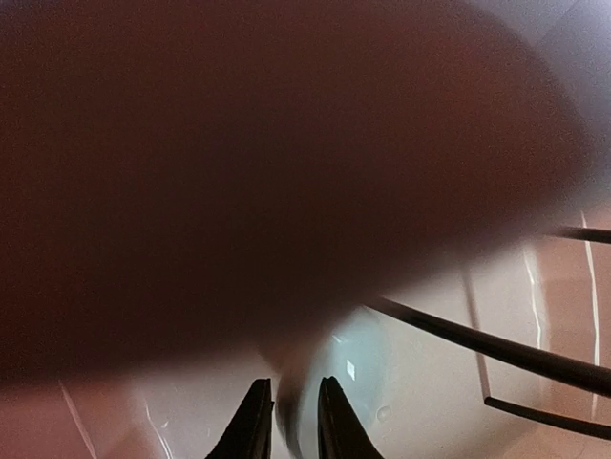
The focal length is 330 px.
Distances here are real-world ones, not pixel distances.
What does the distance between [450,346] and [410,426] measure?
50 mm

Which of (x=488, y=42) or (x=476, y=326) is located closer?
(x=476, y=326)

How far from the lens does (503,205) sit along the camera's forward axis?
0.551 ft

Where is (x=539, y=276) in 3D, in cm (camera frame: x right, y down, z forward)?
(15.8, 3.4, 16.8)

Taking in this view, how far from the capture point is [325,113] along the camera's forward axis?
15.7 centimetres

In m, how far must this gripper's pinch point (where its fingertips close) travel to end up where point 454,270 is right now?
0.112

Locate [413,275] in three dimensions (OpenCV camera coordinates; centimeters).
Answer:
(5.9, 2.6, 15.4)

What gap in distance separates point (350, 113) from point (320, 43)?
0.045 m

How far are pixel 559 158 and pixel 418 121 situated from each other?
0.414 ft

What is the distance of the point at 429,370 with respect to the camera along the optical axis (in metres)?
0.153

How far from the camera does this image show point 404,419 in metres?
0.149

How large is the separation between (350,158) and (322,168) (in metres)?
0.016

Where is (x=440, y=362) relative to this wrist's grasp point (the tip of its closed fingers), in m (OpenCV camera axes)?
(0.079, 0.023, 0.061)

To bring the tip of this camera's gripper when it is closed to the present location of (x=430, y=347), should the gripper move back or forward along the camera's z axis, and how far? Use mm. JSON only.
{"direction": "forward", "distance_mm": 60}

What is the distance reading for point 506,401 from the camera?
0.158 meters

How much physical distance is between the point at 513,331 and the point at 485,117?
0.438 ft

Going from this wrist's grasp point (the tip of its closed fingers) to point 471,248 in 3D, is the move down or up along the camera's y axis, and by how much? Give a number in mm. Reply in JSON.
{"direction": "up", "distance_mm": 39}

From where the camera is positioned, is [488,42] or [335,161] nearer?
[335,161]

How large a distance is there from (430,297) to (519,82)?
169mm

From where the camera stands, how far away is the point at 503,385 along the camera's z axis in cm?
15.8

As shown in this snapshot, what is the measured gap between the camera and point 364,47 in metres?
0.164

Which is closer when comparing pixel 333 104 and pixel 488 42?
pixel 333 104

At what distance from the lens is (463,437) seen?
152 mm

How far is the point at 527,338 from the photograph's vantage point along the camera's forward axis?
163 mm

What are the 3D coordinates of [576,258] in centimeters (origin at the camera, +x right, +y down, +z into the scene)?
(20.2, 2.5, 17.3)
